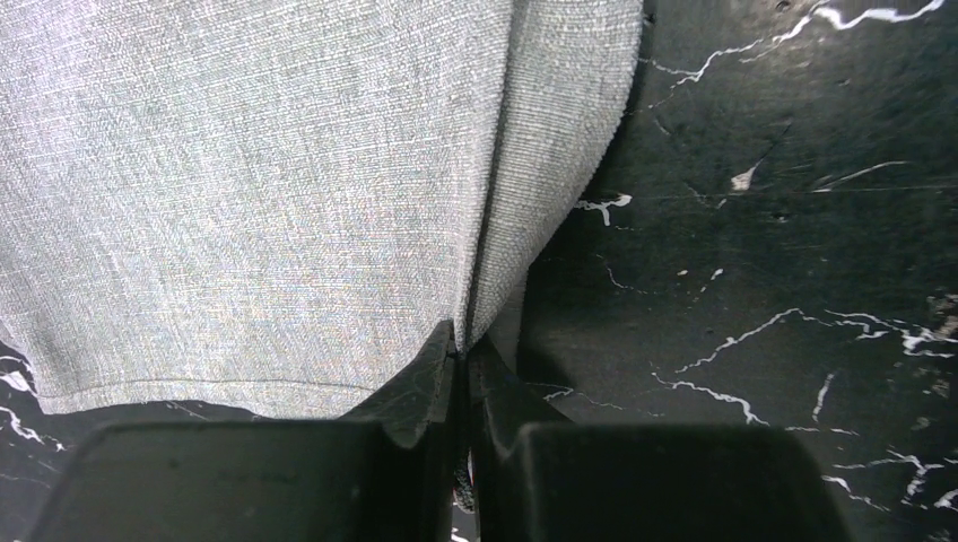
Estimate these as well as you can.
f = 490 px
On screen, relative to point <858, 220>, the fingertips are lower.
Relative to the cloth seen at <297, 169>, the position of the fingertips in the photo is lower.
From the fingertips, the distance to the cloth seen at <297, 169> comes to 0.073 m.
